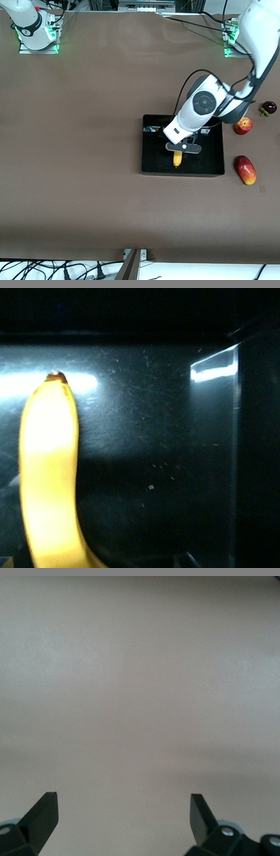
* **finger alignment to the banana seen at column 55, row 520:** left by 2 cm, up by 3 cm
